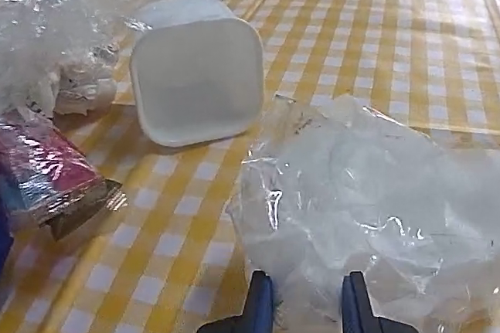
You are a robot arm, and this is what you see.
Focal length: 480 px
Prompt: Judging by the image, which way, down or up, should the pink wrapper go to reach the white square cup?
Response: Up.

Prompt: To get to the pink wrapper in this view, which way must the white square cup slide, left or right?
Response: Left.

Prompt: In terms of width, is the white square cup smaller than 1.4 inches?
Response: No.

